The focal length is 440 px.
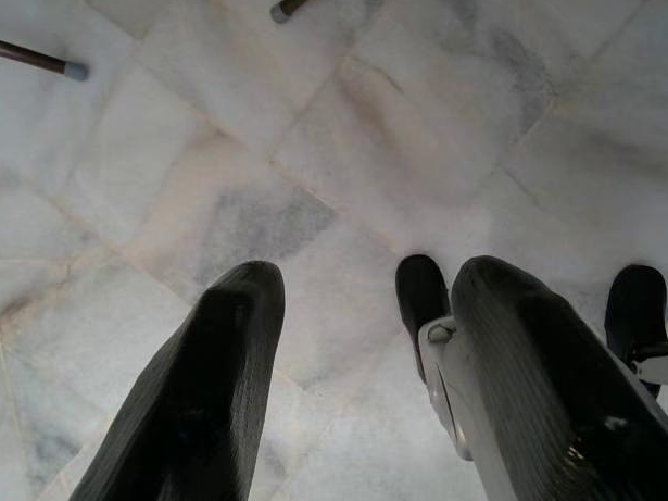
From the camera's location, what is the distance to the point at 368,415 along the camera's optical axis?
0.67 m

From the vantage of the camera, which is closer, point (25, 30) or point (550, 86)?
point (550, 86)

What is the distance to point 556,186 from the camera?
636mm

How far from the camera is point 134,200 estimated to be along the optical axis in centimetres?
70.2

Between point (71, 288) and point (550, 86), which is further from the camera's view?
point (71, 288)

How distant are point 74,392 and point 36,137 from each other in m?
0.42

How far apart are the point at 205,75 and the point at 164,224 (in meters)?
0.24

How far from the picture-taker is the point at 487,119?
645 millimetres

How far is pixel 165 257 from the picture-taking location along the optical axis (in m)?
0.70

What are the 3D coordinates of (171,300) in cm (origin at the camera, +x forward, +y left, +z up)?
(69.9, 25.8, -7.9)

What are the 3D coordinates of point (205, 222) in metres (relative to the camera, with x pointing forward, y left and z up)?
(0.690, 0.200, 0.044)

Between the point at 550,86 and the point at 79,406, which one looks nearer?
the point at 550,86

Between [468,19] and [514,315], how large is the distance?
0.69 m

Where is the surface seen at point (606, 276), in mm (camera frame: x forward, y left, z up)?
(633, -396, -38)

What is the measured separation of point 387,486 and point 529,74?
0.65 meters

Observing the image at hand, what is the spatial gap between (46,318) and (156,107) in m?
0.39

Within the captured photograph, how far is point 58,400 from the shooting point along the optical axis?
72.5 centimetres

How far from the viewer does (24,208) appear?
2.375 feet

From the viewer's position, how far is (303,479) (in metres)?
0.68

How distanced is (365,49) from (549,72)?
10.68 inches

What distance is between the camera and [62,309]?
72.0 cm
